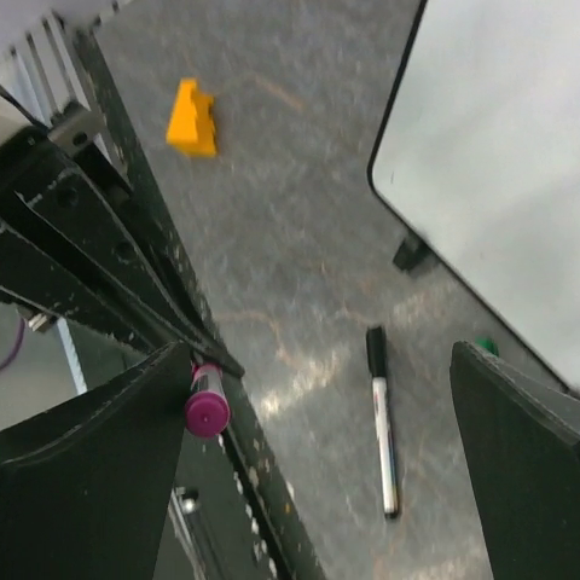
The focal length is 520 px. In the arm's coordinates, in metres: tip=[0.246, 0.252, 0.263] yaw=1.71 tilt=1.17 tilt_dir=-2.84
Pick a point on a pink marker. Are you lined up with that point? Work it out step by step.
Pink marker: at (207, 410)
Spot straight below the gripper: (450, 396)
Error right in the image ≈ -0.021 m
Error up in the image ≈ -0.017 m
Image right, in the arm's axes = (cos(yaw), sin(yaw)) = (cos(1.71), sin(1.71)) = (-0.139, 0.990)
Image up, in the arm's axes = (-sin(yaw), cos(yaw)) = (-0.990, -0.139)
Move = error right * image right + error up * image up = -0.021 * (-0.139, 0.990) + (-0.017) * (-0.990, -0.139) = (0.020, -0.018) m
Goal = tip + move = (0.246, 0.252) + (0.020, -0.018) = (0.266, 0.234) m
Distance to move = sqrt(0.020^2 + (-0.018)^2) = 0.027 m
Lined up (within 0.02 m)? 0.027 >= 0.02, so no
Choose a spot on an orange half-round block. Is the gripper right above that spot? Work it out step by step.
Orange half-round block: at (192, 129)
Spot straight below the gripper: (450, 396)
Error right in the image ≈ -0.220 m
Error up in the image ≈ 0.251 m
Image right, in the arm's axes = (cos(yaw), sin(yaw)) = (cos(1.71), sin(1.71)) = (-0.139, 0.990)
Image up, in the arm's axes = (-sin(yaw), cos(yaw)) = (-0.990, -0.139)
Move = error right * image right + error up * image up = -0.220 * (-0.139, 0.990) + 0.251 * (-0.990, -0.139) = (-0.218, -0.253) m
Goal = tip + move = (0.246, 0.252) + (-0.218, -0.253) = (0.028, -0.001) m
Distance to move = sqrt((-0.218)^2 + (-0.253)^2) = 0.334 m
Lined up (within 0.02 m)? 0.334 >= 0.02, so no
